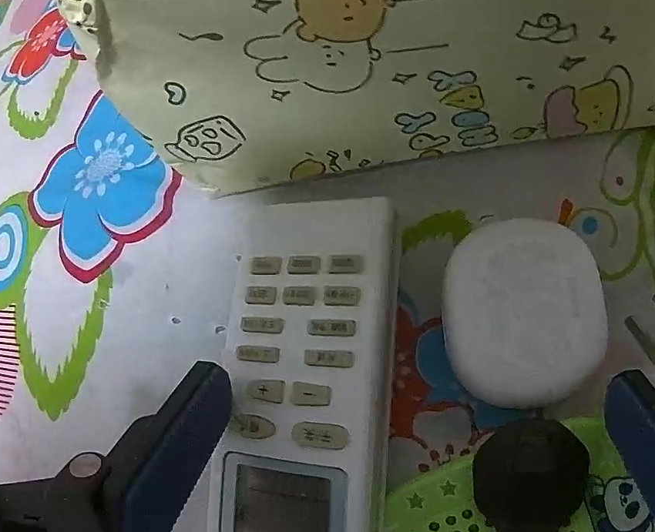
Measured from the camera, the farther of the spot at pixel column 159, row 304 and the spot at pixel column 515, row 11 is the spot at pixel column 159, row 304.
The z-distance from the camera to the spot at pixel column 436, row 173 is 153mm.
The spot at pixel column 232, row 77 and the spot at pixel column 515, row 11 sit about 67mm from each other.
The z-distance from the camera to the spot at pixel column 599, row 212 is 137mm.
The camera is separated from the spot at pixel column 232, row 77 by 105mm.
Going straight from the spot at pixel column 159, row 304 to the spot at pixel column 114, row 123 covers 93mm.
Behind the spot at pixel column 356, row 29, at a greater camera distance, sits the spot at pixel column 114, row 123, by 102mm.
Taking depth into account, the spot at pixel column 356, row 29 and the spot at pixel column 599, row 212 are 102mm apart.
